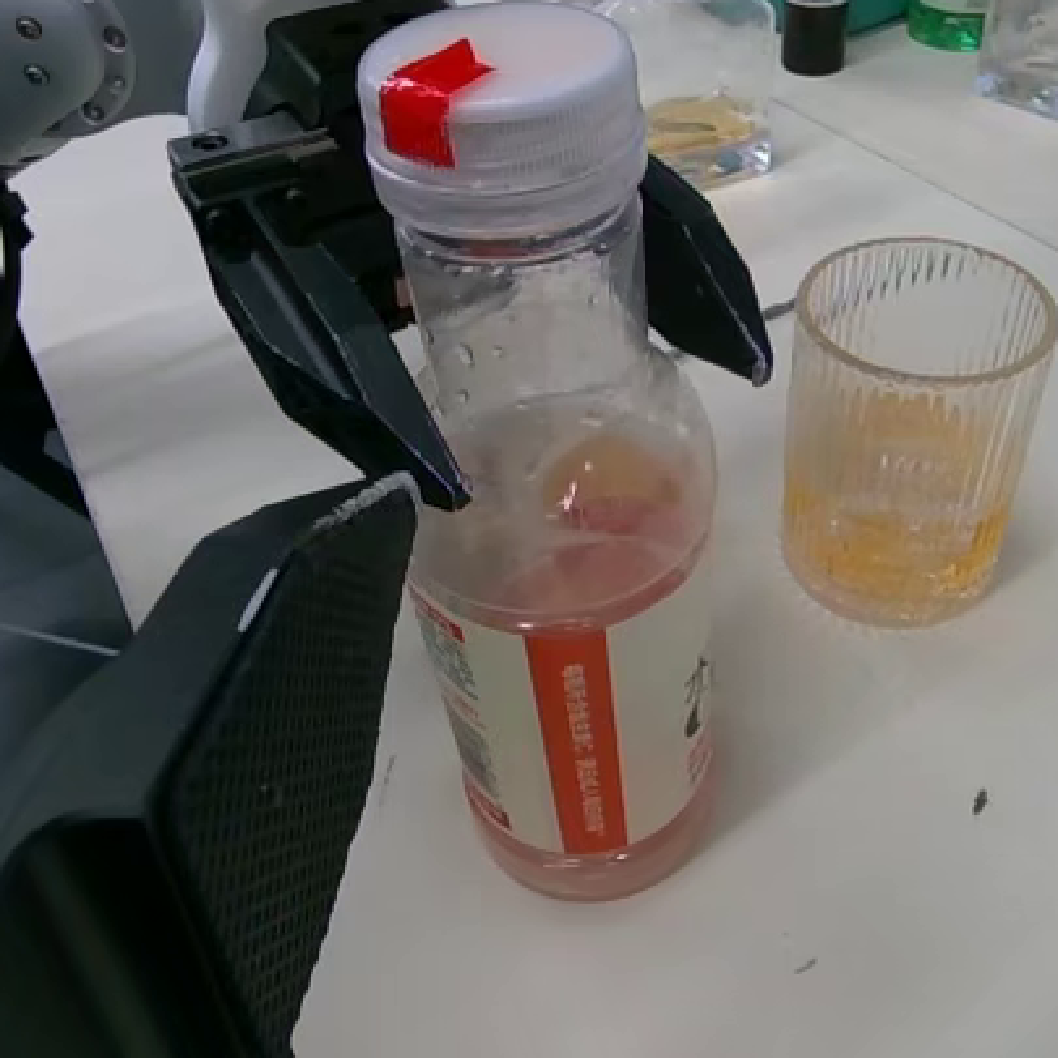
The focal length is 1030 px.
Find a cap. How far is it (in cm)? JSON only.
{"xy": [502, 118], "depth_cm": 12.7}
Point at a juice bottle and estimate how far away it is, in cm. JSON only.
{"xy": [560, 594], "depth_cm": 17.3}
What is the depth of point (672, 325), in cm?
20.7
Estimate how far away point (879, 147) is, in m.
0.53
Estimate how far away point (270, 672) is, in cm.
6.8
